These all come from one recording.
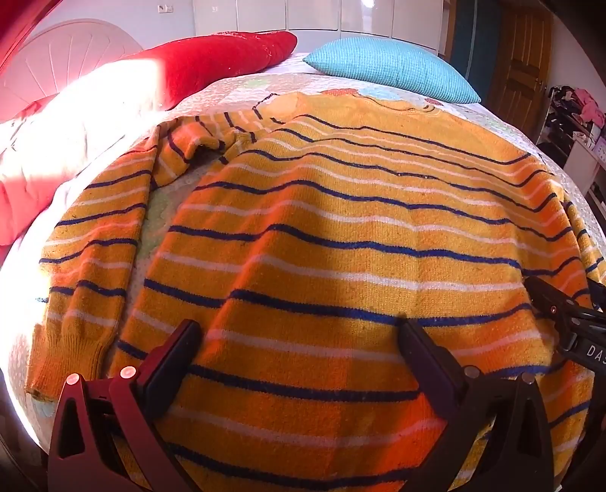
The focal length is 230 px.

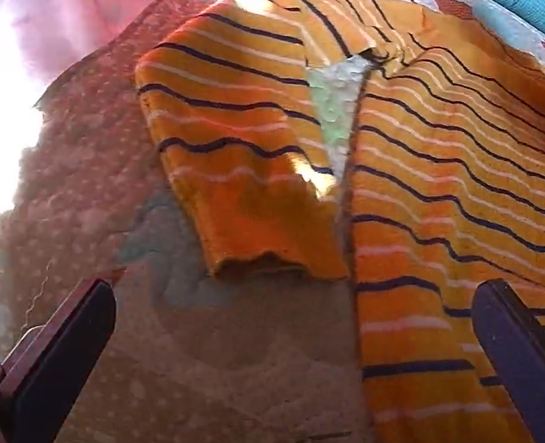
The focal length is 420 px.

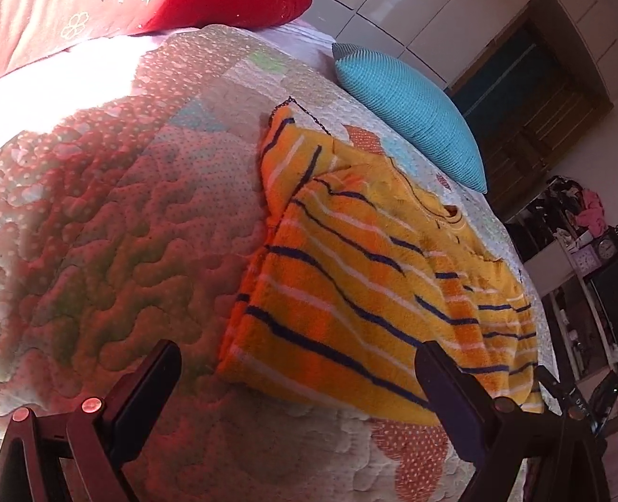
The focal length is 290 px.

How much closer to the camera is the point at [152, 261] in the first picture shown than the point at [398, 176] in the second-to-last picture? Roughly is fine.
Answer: 141 mm
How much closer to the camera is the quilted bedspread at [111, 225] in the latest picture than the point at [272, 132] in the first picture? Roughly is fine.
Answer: 58 mm
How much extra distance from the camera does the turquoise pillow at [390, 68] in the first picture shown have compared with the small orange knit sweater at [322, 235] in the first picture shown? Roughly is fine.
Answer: 244 mm
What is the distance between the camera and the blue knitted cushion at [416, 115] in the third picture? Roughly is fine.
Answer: 495 mm
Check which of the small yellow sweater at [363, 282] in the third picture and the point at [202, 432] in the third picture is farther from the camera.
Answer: The small yellow sweater at [363, 282] in the third picture
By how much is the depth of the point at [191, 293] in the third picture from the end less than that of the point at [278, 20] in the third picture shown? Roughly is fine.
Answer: 480 mm
